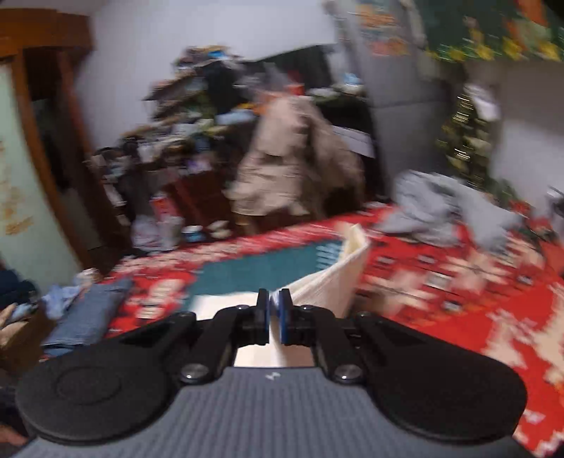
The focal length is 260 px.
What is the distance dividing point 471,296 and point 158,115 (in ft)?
7.763

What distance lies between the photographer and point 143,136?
6.484ft

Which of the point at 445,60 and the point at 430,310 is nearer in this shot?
the point at 430,310

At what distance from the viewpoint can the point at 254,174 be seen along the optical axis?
1.205m

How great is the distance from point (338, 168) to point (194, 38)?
5.704ft

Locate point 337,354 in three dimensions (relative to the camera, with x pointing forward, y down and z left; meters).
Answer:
(0.062, 0.032, -0.017)

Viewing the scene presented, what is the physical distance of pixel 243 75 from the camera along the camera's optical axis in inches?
65.00

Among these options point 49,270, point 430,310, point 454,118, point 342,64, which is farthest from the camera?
point 342,64

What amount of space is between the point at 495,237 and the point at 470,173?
43.98 inches

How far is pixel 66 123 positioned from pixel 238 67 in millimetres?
2050

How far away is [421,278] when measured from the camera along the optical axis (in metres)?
0.320

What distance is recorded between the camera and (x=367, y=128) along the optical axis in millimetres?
1447

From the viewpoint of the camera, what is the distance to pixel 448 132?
111.0 centimetres

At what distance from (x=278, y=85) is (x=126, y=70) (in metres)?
1.609

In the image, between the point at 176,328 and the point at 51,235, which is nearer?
the point at 176,328

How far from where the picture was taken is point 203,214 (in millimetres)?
1998

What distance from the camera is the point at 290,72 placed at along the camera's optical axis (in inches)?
61.55

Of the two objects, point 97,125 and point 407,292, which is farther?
point 97,125

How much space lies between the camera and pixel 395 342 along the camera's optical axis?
0.071 metres

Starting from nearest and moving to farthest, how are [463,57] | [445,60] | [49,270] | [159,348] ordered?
[159,348] < [463,57] < [445,60] < [49,270]

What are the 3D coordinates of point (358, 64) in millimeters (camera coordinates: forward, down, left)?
(1223, -961, -497)

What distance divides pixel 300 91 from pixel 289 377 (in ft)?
5.589

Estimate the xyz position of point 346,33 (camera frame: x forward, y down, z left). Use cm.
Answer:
(119.2, -118.7, -44.7)
